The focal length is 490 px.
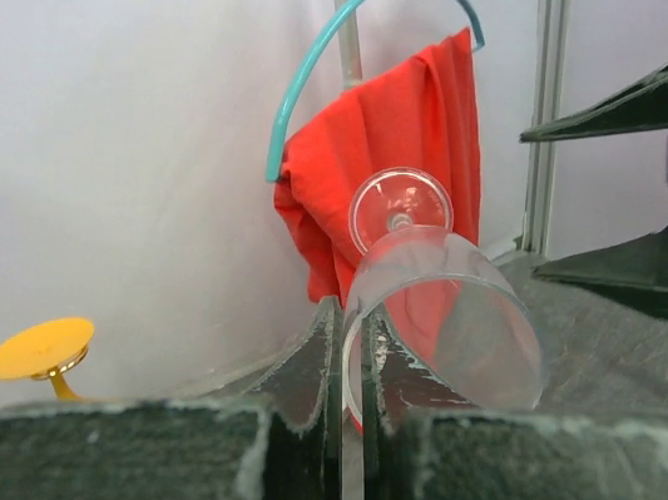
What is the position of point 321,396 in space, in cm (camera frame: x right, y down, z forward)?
(-0.2, 2.3, 7.7)

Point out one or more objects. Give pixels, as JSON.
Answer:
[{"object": "glass", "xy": [448, 308]}]

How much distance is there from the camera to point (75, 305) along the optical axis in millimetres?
557

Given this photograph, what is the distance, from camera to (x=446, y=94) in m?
0.527

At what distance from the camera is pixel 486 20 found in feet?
2.242

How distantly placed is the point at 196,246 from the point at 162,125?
0.474 feet

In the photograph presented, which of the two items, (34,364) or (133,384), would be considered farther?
(133,384)

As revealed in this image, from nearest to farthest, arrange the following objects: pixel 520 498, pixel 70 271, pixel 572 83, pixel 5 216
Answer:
1. pixel 520 498
2. pixel 5 216
3. pixel 70 271
4. pixel 572 83

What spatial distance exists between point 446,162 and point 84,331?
0.381 meters

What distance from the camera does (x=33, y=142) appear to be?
0.480m

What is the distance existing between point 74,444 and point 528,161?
893mm

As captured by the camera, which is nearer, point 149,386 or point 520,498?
point 520,498

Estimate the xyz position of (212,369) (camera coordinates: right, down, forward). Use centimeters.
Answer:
(-16.2, 16.0, 66.7)

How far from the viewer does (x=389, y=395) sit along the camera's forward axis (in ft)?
0.257

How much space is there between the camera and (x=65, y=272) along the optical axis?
1.770ft

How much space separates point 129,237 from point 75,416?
0.559 meters

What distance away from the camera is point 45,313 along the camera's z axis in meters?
0.547

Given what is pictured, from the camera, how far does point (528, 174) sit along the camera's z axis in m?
0.846
